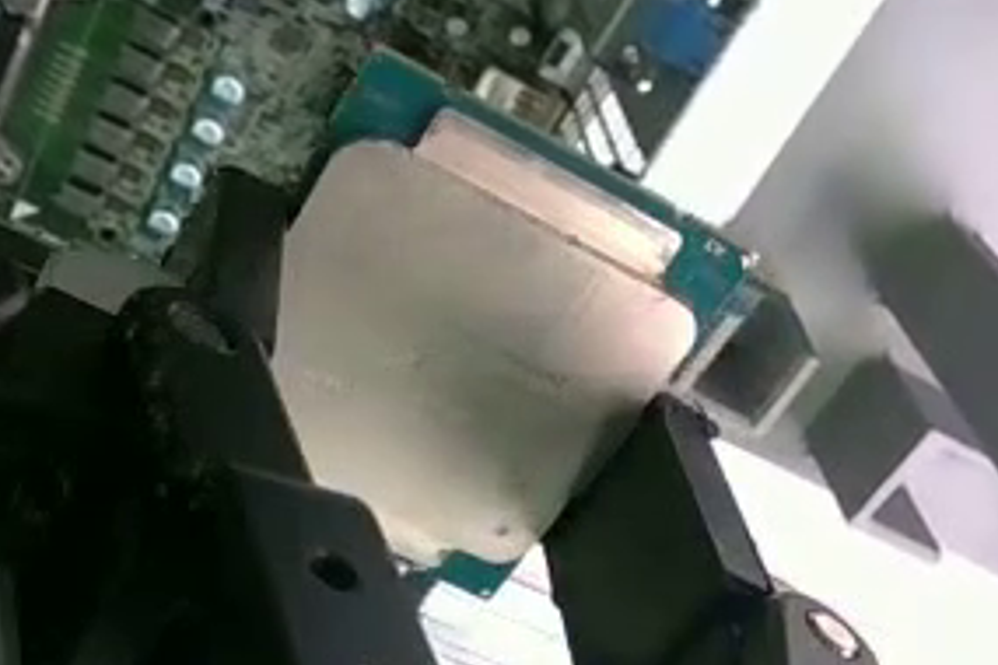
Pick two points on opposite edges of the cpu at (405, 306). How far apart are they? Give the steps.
Real size ≈ 4.1 cm
Edge pixels: (286, 237), (622, 432)
Apparent size = √((622 − 286)² + (432 − 237)²) = 388 px
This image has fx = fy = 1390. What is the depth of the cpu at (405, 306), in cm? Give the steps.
Depth = focal length × real size ÷ apparent size = 1390 × 4.1 ÷ 388 = 14.7 cm
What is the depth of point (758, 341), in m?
0.390
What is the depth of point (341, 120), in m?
0.132
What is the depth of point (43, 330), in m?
0.111
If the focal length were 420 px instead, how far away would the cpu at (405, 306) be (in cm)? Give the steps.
Depth = focal length × real size ÷ apparent size = 420 × 4.1 ÷ 388 = 4.4 cm
